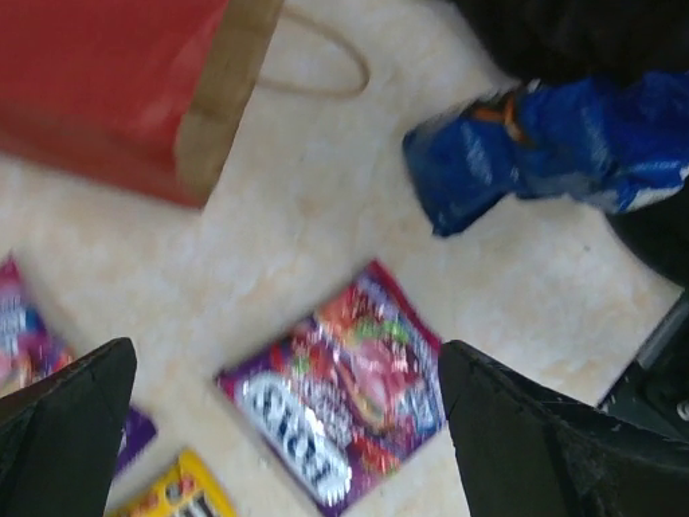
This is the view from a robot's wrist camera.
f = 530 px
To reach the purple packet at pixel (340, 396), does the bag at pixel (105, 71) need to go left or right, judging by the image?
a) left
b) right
b
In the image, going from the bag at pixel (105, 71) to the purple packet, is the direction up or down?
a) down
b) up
a
